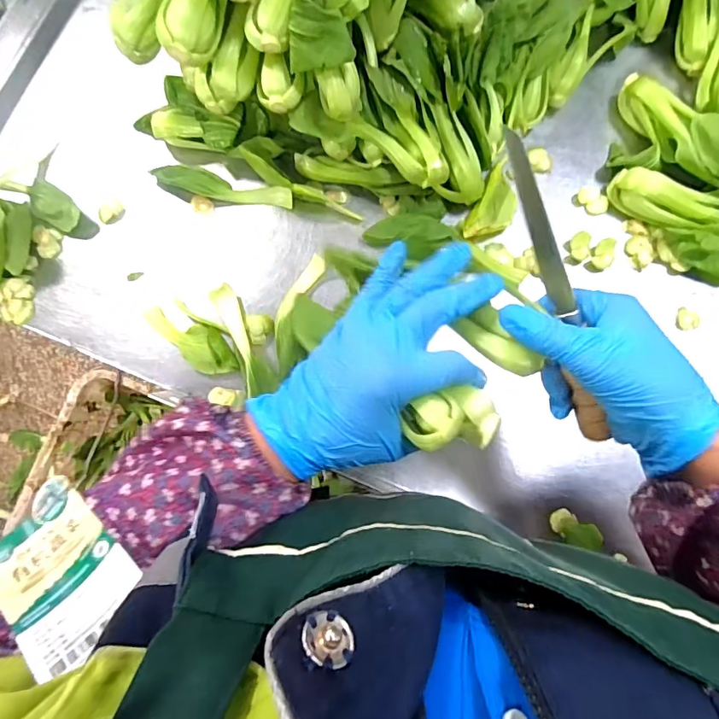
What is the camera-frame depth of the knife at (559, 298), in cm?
29.2
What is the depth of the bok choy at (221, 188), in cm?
50.7
